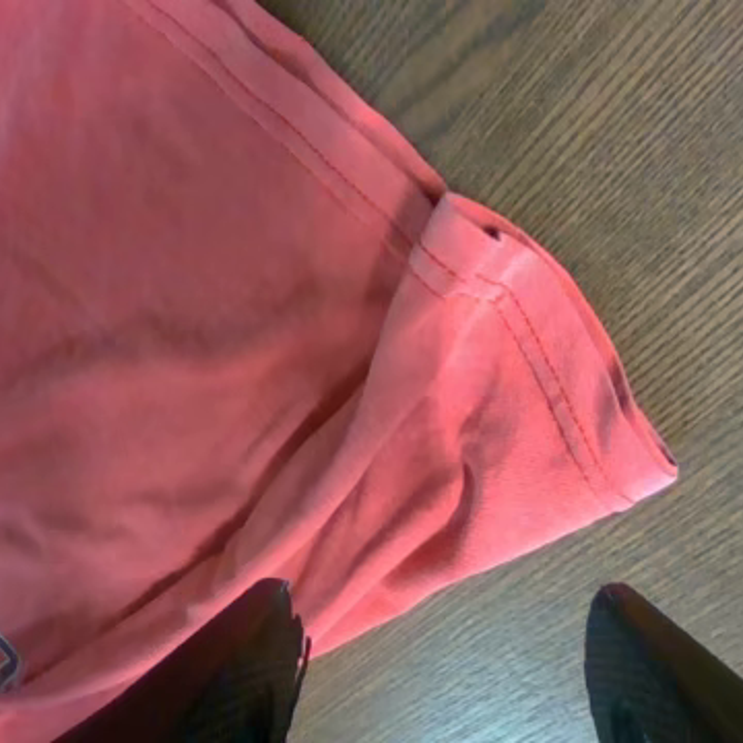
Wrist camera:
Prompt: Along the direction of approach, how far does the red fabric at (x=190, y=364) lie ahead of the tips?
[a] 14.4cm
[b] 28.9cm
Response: [a]

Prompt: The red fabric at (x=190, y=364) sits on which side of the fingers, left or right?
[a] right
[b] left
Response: [b]

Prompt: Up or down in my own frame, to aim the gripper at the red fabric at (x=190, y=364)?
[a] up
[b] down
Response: [b]

